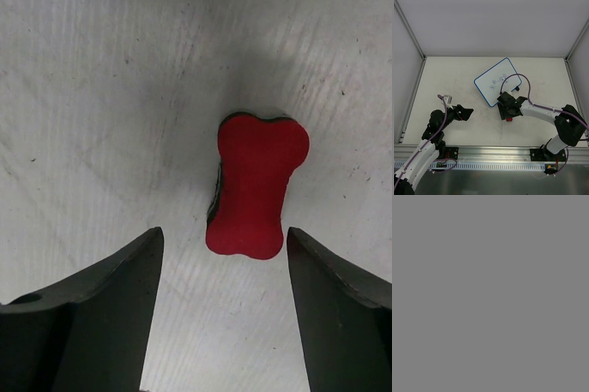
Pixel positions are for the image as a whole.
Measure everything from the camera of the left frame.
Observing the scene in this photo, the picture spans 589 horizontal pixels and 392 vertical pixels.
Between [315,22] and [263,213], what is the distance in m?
0.085

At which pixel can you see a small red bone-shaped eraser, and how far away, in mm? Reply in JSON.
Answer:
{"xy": [255, 189], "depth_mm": 149}

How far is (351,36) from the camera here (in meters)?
0.136

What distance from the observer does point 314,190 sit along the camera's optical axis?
0.169m

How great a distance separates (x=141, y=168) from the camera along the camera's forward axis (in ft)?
0.563

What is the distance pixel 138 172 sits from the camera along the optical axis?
173 millimetres

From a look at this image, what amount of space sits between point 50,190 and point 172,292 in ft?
0.297

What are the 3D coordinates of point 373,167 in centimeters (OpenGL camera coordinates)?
(8.9, 1.5, -16.0)

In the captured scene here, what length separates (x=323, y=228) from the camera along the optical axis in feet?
0.584

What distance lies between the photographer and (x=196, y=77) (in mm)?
150

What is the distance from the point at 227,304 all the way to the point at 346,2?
0.562 feet

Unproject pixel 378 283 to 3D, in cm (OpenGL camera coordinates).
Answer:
(4.8, -2.3, -8.4)

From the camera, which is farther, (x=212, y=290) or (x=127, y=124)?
(x=212, y=290)

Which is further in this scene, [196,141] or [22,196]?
[22,196]

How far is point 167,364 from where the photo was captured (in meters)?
0.236

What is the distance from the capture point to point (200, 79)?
0.492 ft

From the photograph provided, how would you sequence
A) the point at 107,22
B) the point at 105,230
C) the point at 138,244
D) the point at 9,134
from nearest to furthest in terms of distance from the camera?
the point at 138,244, the point at 107,22, the point at 9,134, the point at 105,230

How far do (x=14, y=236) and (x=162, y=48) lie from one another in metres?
0.134
